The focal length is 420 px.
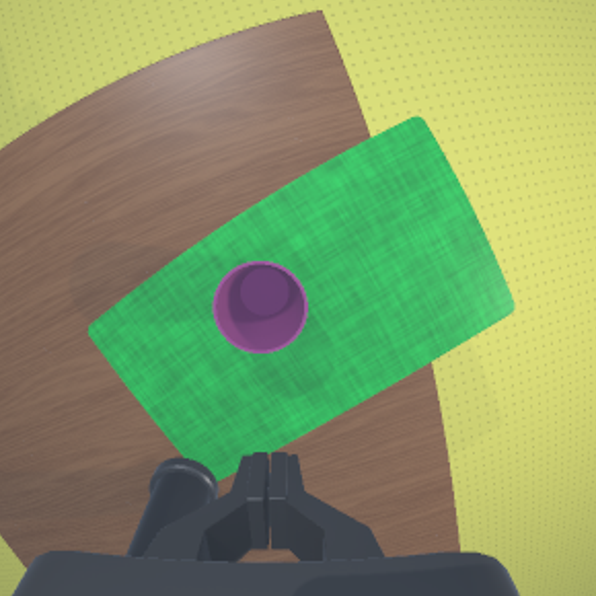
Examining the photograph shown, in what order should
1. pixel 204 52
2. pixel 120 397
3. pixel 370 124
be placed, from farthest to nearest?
pixel 370 124
pixel 120 397
pixel 204 52

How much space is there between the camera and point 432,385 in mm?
477

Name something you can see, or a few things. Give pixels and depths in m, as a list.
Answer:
- cup [259,307]: 0.450 m

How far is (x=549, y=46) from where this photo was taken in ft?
3.183

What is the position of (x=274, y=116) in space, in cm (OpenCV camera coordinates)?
(-2.4, -19.3, 41.9)

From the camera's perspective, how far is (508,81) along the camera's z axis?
994 millimetres

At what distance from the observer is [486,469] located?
1205mm

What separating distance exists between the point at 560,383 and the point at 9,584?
2.397 meters

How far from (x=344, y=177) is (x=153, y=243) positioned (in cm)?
21.3

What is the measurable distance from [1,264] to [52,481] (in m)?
0.311

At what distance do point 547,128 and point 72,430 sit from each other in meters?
1.328

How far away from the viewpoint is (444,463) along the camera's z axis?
498mm

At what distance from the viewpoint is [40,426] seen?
18.54 inches

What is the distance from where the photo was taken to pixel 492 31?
3.169ft

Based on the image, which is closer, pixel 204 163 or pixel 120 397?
pixel 204 163

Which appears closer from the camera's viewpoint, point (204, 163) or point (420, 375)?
point (204, 163)

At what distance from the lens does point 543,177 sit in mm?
1044

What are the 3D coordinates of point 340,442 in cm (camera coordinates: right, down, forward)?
(5.2, 17.4, 48.7)
